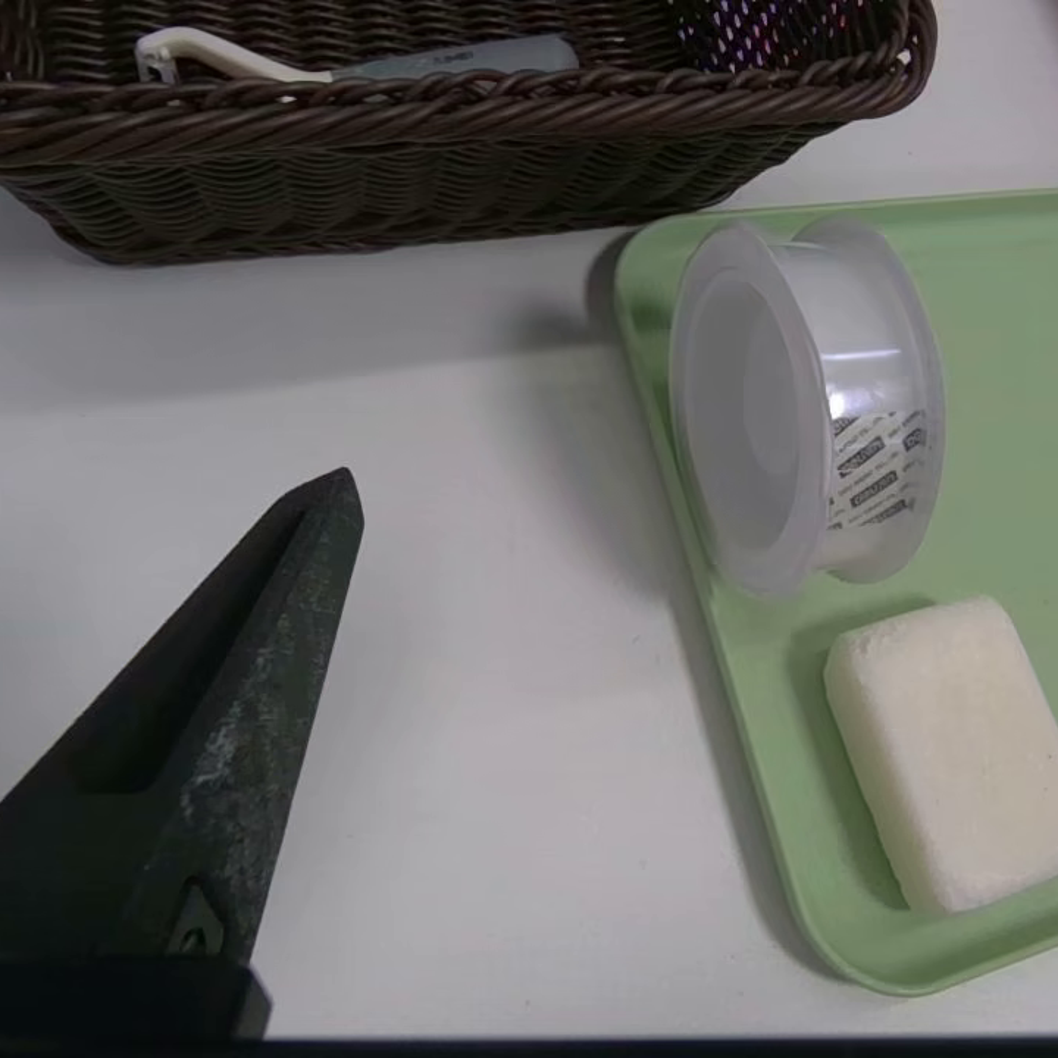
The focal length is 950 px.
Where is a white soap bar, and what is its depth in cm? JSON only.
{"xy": [958, 748], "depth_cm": 27.6}
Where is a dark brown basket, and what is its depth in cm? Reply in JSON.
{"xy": [343, 132], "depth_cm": 23.0}
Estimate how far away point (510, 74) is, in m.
0.246
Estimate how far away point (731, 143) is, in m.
0.291
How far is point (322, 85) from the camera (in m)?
0.226
